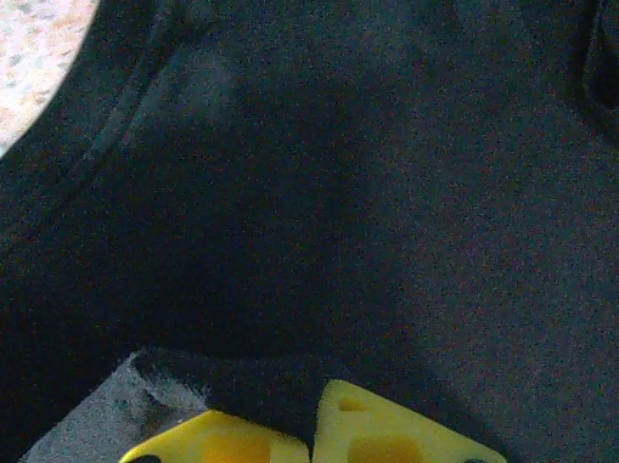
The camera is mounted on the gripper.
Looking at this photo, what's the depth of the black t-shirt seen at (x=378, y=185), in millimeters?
214
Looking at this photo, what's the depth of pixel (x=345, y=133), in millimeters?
204
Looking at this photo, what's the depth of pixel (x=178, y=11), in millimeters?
172
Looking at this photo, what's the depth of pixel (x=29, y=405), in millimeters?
180
